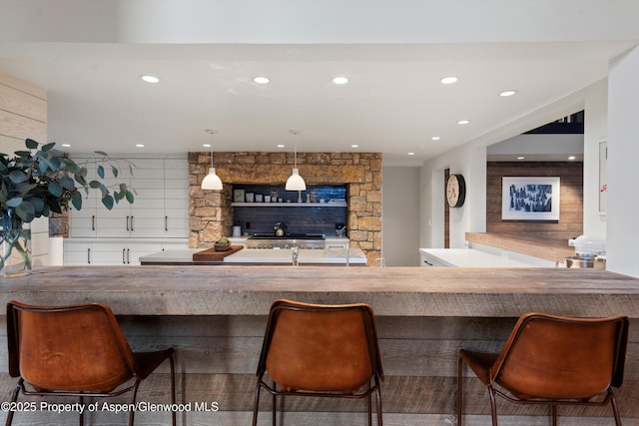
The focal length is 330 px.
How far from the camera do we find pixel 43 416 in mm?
1516

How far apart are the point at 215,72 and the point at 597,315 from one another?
2.46 m

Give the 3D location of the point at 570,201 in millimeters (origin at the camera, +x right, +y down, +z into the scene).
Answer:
(4358, -208, 5688)

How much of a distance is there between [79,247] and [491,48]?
6.46 m

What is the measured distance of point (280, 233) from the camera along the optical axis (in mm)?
5836

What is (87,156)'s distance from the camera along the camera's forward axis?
560cm

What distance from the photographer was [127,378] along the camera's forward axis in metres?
1.17

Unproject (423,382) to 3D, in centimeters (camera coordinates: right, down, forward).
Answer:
(47, 76, 147)

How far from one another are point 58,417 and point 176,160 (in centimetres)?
463

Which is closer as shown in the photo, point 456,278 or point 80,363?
point 80,363

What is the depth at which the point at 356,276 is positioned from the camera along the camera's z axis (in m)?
1.50

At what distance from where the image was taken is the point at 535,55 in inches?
64.8

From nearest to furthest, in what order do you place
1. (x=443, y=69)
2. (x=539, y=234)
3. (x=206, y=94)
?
(x=443, y=69) < (x=206, y=94) < (x=539, y=234)

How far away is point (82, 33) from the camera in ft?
5.09

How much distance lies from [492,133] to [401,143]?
3.93 ft

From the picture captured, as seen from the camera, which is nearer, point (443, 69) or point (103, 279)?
point (103, 279)

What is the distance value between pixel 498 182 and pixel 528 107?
3.07 metres

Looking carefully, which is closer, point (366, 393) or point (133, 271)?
point (366, 393)

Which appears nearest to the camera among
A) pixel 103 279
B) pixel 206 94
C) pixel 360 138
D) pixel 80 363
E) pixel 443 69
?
pixel 80 363

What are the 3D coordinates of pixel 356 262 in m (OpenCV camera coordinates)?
(0.37, 0.49, 3.20)

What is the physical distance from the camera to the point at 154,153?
5.52 metres

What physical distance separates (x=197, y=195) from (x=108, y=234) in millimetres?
1711

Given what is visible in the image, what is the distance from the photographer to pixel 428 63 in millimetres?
2098
